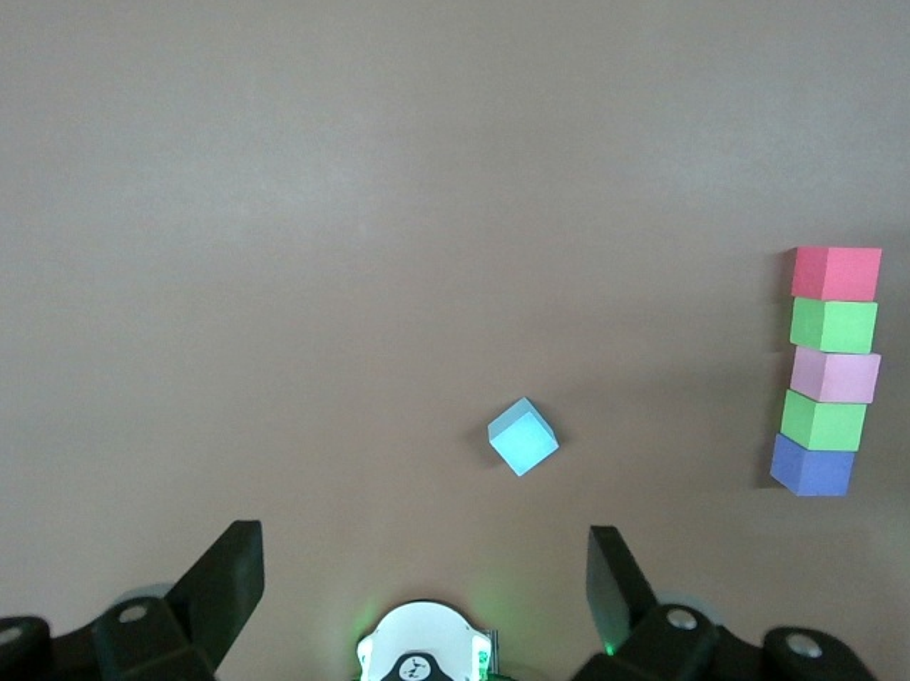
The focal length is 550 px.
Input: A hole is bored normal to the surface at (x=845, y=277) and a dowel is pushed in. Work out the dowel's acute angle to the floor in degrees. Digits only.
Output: 88
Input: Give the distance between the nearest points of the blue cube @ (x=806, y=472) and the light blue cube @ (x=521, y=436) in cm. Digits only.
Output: 29.2
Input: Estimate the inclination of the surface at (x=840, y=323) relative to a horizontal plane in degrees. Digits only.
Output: 1
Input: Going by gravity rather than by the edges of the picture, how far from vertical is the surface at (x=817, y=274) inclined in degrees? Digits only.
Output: 6
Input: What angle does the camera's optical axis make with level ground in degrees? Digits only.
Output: 79
